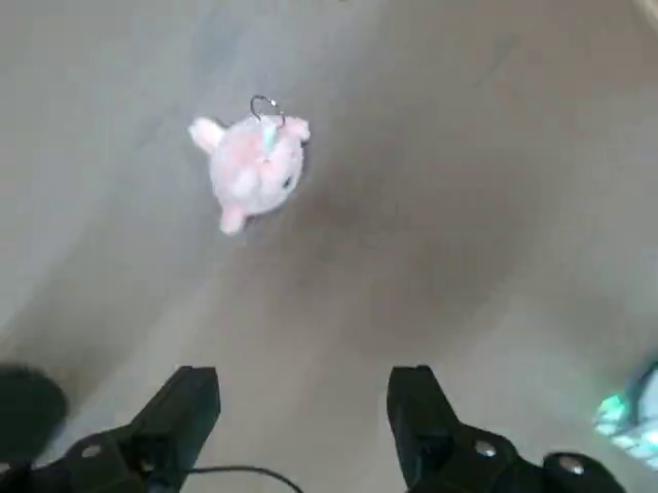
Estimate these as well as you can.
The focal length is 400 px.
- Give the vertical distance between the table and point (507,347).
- around 0.000 m
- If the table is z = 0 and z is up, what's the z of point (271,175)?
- around 0.078 m
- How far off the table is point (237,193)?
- around 0.079 m
